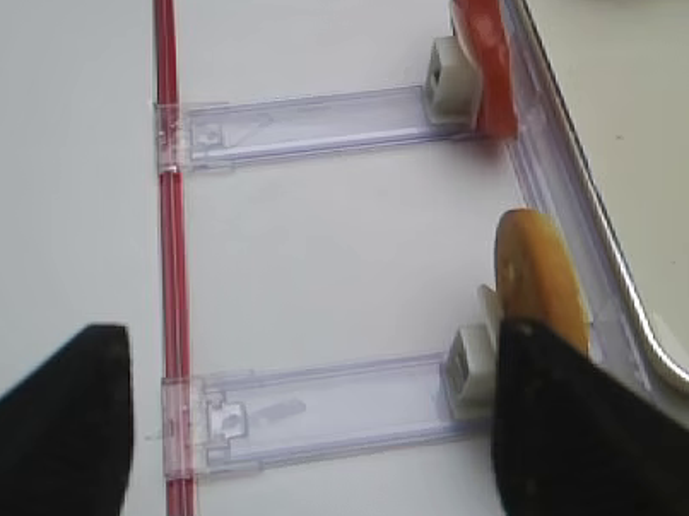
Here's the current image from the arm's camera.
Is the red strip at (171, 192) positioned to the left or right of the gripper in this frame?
left
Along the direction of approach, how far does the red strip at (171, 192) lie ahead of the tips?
around 9.3 in
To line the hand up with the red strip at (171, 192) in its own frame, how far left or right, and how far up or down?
2.3 in to the left / 2.5 in down
